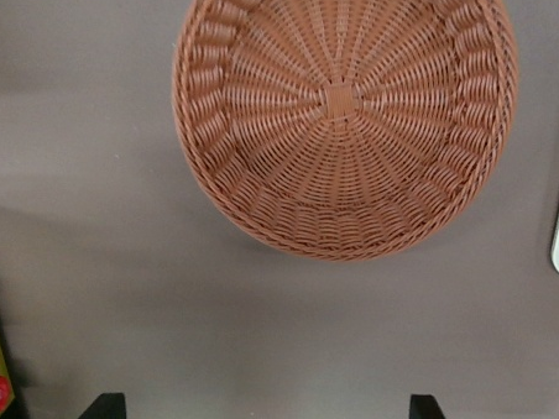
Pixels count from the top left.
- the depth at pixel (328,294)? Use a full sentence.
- Seen from the camera, pixel (328,294) lies at a depth of 537 millimeters.
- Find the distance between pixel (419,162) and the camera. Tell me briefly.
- The image puts pixel (419,162) at a depth of 467 millimeters.
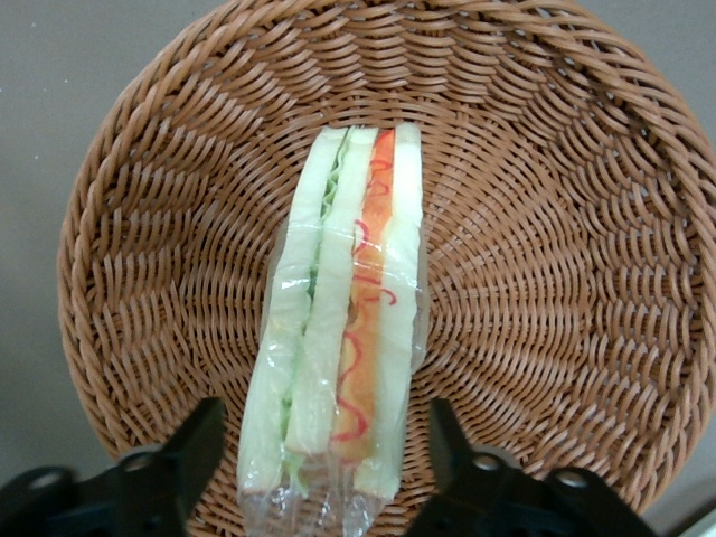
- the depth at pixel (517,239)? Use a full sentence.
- Seen from the camera, pixel (517,239) lies at a depth of 218 millimeters.
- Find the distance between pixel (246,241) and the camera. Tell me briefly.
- The image puts pixel (246,241) at a depth of 222 millimeters.
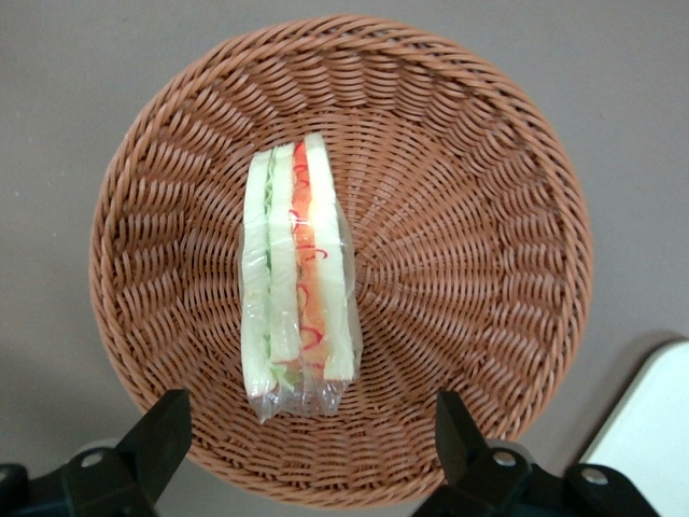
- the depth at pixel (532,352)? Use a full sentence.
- Seen from the camera, pixel (532,352) lies at a depth of 258 millimeters.
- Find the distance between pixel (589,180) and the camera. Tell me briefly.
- The image puts pixel (589,180) at a depth of 287 millimeters.
